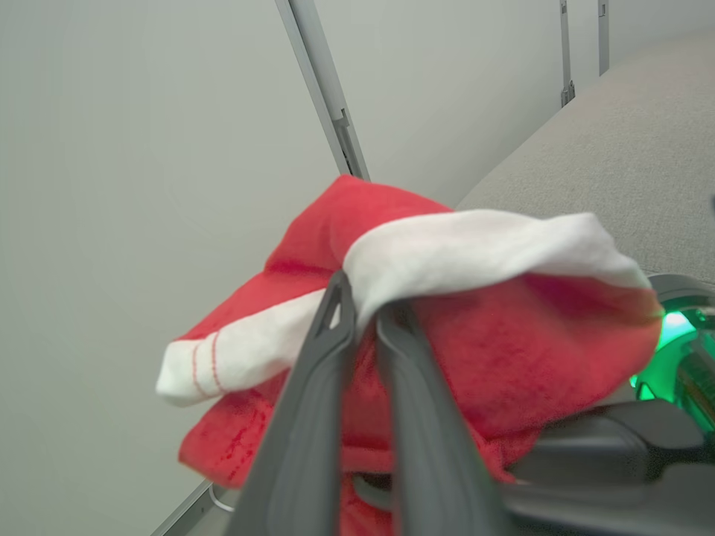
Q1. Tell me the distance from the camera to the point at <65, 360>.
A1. 19.2 inches

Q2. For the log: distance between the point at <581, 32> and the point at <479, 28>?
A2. 24.2 inches

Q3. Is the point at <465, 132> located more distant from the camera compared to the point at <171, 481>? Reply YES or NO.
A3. YES

